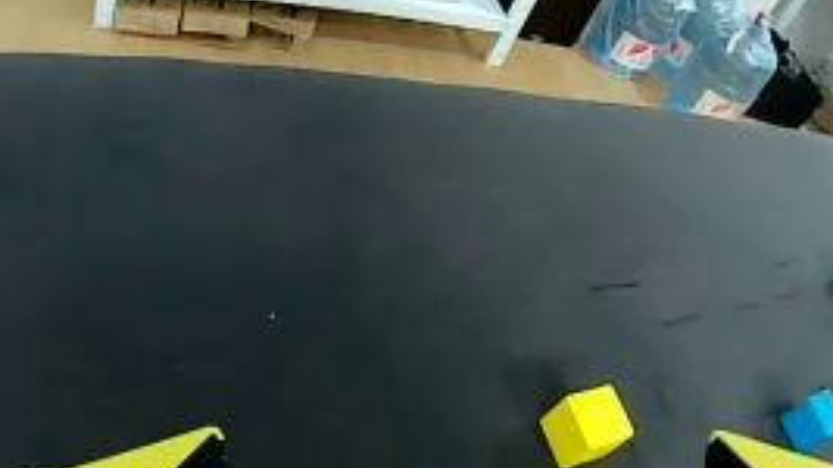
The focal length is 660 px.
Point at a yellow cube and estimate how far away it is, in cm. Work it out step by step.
Pixel: (591, 422)
Edge pixels: (551, 442), (621, 407)
Span in pixels = sqrt((621 - 551)^2 + (442 - 407)^2) = 78 px
Real span: about 3.9 cm
Distance = focal length * real span / span in pixels = 660 * 3.9 / 78 = 33.0 cm
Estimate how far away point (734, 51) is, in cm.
192.5
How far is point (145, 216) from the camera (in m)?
0.307
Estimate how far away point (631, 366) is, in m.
0.375
